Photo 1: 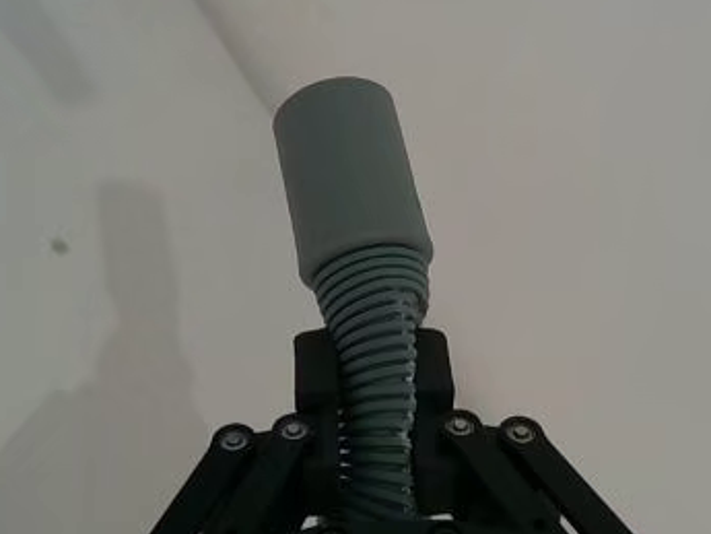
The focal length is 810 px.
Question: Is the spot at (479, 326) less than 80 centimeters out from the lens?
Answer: yes

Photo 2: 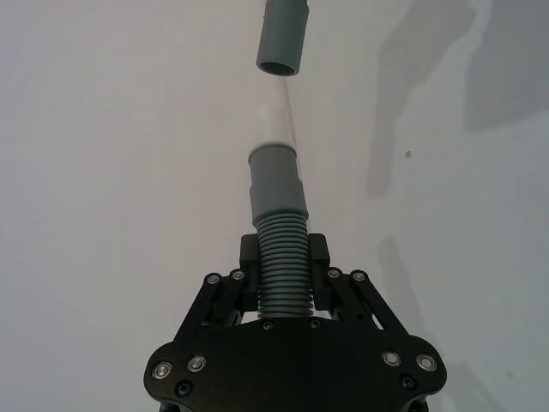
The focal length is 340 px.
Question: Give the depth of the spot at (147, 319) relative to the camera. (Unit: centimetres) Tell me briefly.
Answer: Around 33.7 centimeters.

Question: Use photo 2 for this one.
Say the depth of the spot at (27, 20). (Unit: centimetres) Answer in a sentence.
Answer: It's about 43.3 centimeters away.

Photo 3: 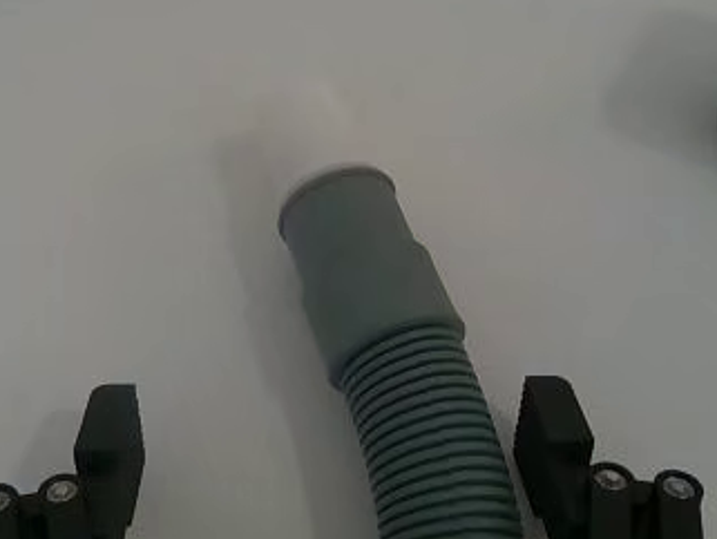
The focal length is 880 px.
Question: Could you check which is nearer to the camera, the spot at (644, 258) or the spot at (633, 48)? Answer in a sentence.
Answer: It's the spot at (644, 258).

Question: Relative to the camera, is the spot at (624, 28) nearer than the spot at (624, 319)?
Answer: no

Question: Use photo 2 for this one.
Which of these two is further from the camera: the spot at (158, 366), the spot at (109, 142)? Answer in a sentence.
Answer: The spot at (109, 142) is farther.

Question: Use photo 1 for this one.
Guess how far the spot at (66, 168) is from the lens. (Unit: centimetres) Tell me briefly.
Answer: Around 25.7 centimeters.

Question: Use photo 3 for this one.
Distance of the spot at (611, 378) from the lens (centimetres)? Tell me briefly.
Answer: 17.3 centimeters or so.

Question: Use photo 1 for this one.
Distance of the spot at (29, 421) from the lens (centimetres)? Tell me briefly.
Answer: Looks like 21.2 centimeters.

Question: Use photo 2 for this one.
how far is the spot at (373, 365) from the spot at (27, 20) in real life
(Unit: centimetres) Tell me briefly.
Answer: About 56.3 centimeters, straight-line.

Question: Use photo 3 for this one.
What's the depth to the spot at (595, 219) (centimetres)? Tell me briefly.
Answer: Somewhere near 19.7 centimeters.

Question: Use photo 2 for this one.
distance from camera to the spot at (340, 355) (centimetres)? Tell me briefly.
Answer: Close to 9.5 centimeters.

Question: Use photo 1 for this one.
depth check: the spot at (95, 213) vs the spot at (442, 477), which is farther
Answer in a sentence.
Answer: The spot at (95, 213) is farther.

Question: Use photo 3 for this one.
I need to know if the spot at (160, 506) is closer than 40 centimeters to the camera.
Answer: yes

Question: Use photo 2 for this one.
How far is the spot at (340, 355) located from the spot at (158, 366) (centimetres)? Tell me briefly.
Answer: Estimated: 5.1 centimeters.

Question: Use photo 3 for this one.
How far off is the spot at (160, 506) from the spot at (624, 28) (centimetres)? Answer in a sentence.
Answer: My estimate is 16.7 centimeters.

